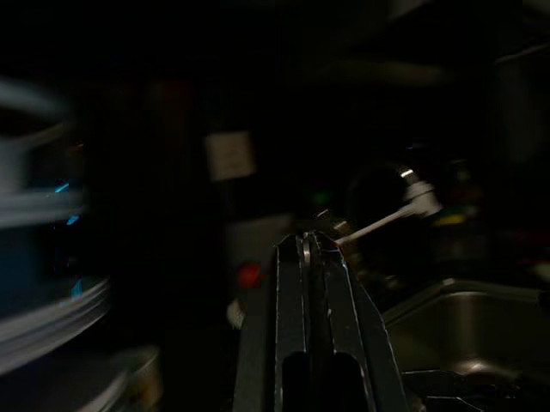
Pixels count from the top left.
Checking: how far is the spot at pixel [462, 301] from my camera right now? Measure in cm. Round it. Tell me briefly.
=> Depth: 78 centimetres.
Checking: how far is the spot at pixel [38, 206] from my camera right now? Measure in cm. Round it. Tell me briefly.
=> Depth: 35 centimetres.
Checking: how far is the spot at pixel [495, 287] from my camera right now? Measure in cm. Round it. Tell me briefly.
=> Depth: 76 centimetres.
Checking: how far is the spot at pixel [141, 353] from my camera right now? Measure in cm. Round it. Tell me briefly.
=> Depth: 53 centimetres.
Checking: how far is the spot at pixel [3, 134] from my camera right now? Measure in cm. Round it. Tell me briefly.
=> Depth: 36 centimetres.
